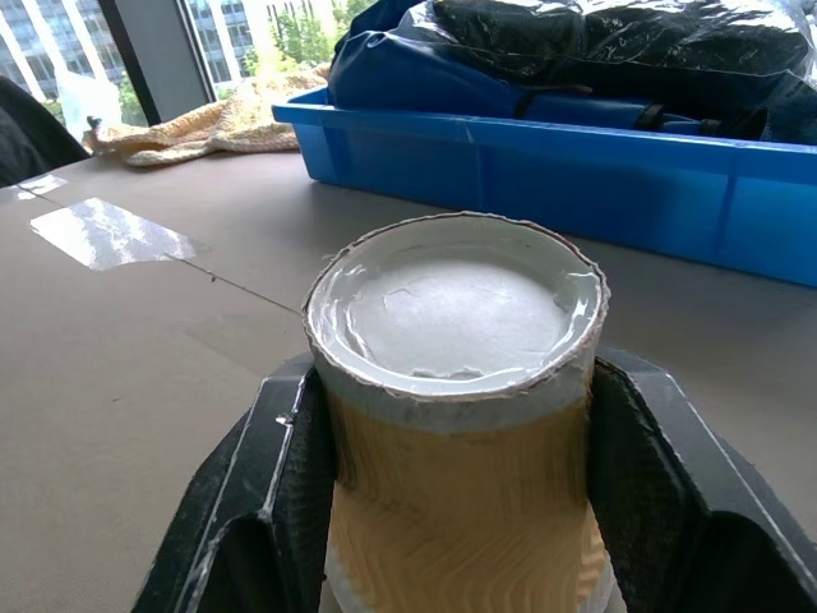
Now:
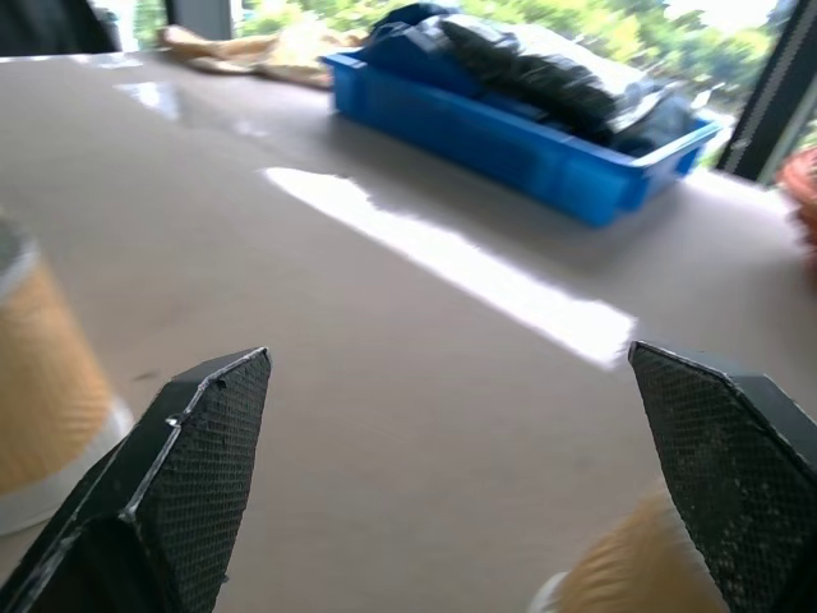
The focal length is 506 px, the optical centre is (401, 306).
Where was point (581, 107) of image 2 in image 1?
[731, 69]
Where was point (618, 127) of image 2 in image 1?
[811, 86]
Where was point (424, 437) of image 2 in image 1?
out of view
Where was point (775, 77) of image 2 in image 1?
out of view
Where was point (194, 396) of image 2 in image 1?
on the gripper
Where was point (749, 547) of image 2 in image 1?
on the gripper
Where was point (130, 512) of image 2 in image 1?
on the gripper
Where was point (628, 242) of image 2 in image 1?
out of view
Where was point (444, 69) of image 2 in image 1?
[459, 76]
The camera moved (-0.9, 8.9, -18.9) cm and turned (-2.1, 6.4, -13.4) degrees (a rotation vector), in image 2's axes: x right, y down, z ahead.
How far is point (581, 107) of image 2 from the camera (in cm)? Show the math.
In image 1: (731, 69)
Lens distortion: small
Corrected for the turn = (731, 69) rotated by (2.1, -6.4, 13.4) degrees = (704, 136)
Parallax in x = 704 - 581 = 123 px
Pixels from centre = 704 - 401 = 303 px
Depth = (focal length · move right - pixels from centre · move ahead) / parallax = (506 · (-0.9) - 303 · (-18.9)) / 123 = (-455.4 - (-5726.7)) / 123 = 5271.3 / 123 = 42.9 cm
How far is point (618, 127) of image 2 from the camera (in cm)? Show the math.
In image 1: (811, 86)
Lens distortion: small
Corrected for the turn = (811, 86) rotated by (2.1, -6.4, 13.4) degrees = (767, 171)
Parallax in x = 767 - 618 = 149 px
Pixels from centre = 767 - 401 = 366 px
Depth = (focal length · move right - pixels from centre · move ahead) / parallax = (506 · (-0.9) - 366 · (-18.9)) / 149 = (-455.4 - (-6917.4)) / 149 = 6462 / 149 = 43.4 cm
